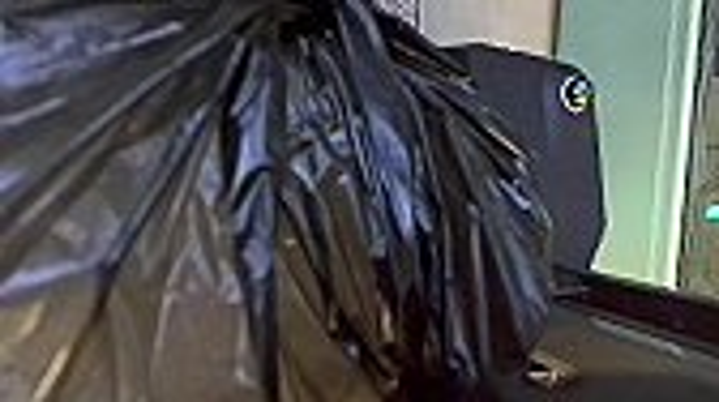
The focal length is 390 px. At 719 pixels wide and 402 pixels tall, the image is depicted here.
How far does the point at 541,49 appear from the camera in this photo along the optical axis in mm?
895

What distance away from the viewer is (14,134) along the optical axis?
14.5 centimetres

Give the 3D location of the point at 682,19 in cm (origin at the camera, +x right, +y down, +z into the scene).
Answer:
(53.4, -30.1, 64.0)

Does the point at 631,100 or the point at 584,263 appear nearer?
the point at 584,263

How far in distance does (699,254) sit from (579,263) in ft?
1.08

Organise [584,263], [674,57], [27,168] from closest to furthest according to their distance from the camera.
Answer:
1. [27,168]
2. [584,263]
3. [674,57]

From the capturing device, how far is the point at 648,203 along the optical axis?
67.6cm

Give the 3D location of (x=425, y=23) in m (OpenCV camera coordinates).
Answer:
(0.136, -0.364, 0.793)

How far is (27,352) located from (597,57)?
36.49 inches

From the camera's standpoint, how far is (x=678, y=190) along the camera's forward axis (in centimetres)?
65.1

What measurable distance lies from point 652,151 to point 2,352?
33.08 inches

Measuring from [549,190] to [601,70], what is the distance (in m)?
0.38

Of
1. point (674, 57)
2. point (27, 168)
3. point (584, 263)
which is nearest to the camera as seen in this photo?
point (27, 168)

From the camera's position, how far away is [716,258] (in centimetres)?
67.9

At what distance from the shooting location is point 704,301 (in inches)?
11.82

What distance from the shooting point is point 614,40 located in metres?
0.74

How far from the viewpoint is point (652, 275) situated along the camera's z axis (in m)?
0.67

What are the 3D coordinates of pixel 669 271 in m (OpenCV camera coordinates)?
(0.534, 0.122, 0.668)

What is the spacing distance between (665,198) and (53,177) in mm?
816

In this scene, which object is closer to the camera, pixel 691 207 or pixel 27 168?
pixel 27 168

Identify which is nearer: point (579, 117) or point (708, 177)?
point (579, 117)

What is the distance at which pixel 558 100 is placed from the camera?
561 millimetres

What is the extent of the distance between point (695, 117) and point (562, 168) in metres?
0.30
